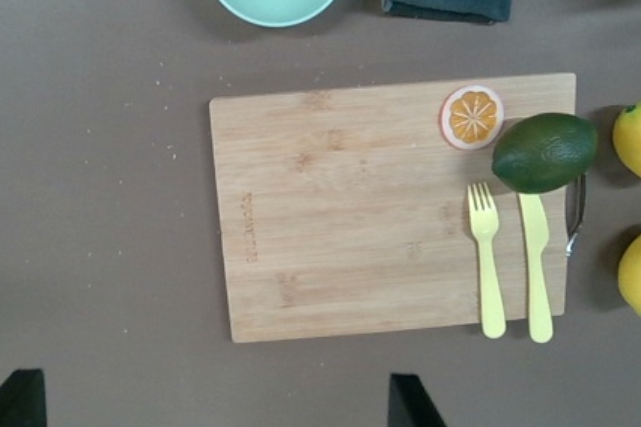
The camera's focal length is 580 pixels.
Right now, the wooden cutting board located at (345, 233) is forty centimetres from the gripper tips.
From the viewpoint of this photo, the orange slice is fifty-two centimetres away.
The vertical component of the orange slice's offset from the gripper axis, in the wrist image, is seven centimetres up.
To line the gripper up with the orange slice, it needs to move twenty centimetres right.
